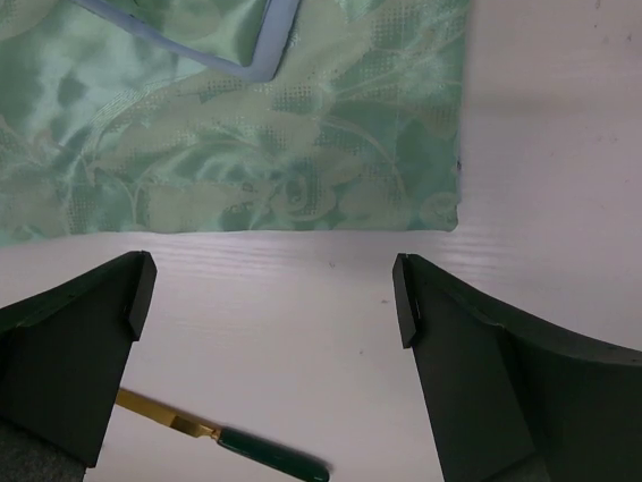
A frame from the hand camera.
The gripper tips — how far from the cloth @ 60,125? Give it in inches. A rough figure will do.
6 in from the fingertips.
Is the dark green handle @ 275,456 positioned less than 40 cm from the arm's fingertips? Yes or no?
yes
